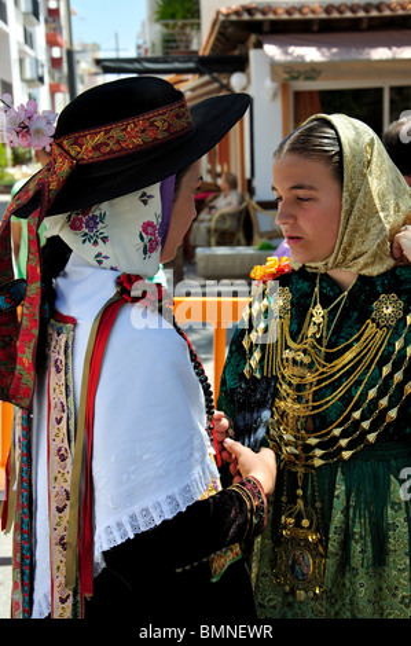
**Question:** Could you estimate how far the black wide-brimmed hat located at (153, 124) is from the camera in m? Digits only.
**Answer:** 1.4

